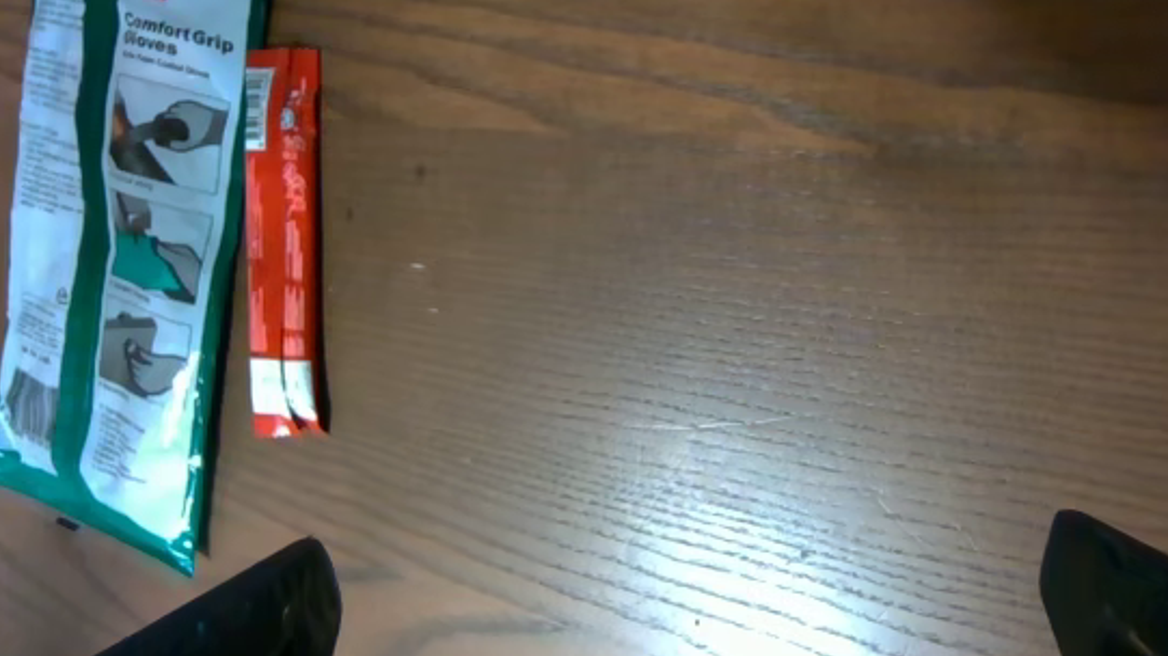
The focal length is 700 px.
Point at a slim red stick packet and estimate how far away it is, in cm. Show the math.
Location: (281, 238)
Endpoints: (280, 48), (288, 437)
Size in pixels = √((288 − 280)² + (437 − 48)²) = 389 px
Physical size ≈ 15.6 cm
Depth = focal length × physical size ÷ size in pixels = 700 × 15.6 ÷ 389 = 28.1 cm
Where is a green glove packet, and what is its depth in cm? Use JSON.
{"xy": [128, 229], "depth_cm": 29.5}
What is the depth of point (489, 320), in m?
0.259
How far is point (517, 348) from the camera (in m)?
0.256
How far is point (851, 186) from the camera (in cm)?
21.1
